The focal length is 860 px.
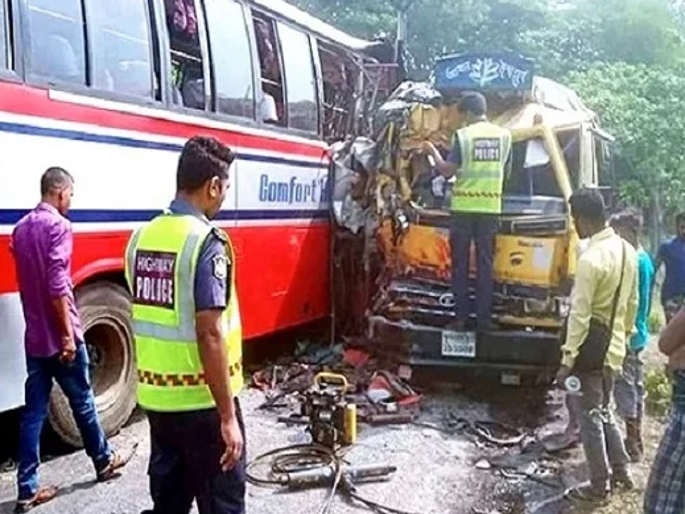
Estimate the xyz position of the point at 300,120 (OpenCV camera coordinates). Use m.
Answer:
(-0.38, -1.21, 7.64)

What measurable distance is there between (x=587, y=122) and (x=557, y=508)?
3311 mm

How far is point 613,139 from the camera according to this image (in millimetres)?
6601

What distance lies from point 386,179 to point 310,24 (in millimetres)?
1835

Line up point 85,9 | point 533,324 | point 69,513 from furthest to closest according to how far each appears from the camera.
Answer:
point 533,324
point 85,9
point 69,513

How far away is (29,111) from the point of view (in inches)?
178

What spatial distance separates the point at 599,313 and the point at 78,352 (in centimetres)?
269

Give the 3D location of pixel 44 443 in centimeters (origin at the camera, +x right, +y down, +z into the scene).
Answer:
(-180, 112, 514)

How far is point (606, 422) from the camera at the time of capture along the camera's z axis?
460 cm

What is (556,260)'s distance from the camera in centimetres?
612

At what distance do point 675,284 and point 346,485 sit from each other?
229 cm

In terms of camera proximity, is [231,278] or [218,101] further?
[218,101]

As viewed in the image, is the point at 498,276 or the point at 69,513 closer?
the point at 69,513

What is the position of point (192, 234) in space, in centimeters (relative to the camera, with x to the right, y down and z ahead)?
(-53, -8, 301)

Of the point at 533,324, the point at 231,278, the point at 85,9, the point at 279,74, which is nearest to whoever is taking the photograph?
the point at 231,278

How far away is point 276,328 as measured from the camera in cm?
719

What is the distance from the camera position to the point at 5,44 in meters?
4.42

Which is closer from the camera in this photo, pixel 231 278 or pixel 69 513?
pixel 231 278

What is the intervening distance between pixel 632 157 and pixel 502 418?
2.01 metres

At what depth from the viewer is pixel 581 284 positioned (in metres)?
4.45

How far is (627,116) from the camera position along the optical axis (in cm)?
624

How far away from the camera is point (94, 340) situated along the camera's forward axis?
17.6 feet

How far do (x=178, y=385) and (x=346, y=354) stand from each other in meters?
4.09
